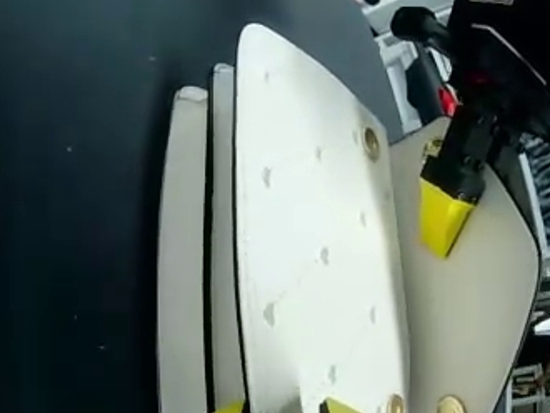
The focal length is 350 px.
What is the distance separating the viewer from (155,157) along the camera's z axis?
15.8 cm

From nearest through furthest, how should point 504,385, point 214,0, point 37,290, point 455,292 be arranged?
point 37,290 < point 504,385 < point 455,292 < point 214,0

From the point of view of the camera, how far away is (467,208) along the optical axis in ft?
0.52

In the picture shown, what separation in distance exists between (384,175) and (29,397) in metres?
0.21

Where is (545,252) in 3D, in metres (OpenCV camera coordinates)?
(1.857, 0.223, 1.890)

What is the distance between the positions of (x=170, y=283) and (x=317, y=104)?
0.11 meters

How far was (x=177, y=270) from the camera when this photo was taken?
0.14m

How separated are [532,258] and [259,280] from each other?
0.12 metres

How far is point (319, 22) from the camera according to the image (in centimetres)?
36.9

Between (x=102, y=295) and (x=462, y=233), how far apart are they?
171 millimetres

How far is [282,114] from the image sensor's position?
0.471ft

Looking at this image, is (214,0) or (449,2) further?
(449,2)

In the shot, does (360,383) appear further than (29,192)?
Yes

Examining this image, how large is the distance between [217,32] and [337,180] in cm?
14.0

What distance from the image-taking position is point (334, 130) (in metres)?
0.17

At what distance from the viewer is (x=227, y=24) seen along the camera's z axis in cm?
23.2

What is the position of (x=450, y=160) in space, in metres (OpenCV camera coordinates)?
(0.084, -0.025, 0.154)

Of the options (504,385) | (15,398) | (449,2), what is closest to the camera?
(15,398)

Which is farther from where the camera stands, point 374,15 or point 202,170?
point 374,15

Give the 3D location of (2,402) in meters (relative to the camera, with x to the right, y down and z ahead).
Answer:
(-0.092, 0.059, 0.076)

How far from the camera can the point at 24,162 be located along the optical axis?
10.8cm

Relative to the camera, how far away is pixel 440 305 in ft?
0.55

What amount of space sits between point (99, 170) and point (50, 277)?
0.05 meters
